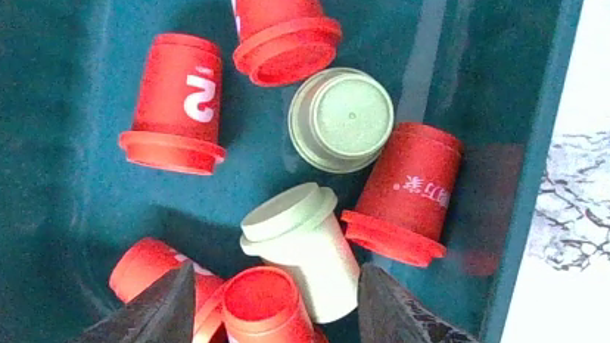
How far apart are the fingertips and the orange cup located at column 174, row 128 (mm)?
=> 67 millimeters
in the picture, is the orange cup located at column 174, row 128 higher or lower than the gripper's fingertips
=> higher
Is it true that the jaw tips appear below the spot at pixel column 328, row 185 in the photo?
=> yes
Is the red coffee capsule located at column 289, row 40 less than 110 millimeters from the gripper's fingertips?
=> yes
